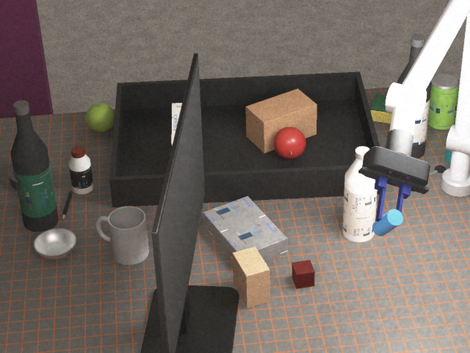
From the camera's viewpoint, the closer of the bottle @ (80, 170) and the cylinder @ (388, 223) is the cylinder.
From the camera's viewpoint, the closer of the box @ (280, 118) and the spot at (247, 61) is the box @ (280, 118).
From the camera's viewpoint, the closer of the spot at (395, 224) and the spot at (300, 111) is the spot at (395, 224).
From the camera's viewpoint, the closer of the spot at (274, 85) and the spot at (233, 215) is the spot at (233, 215).
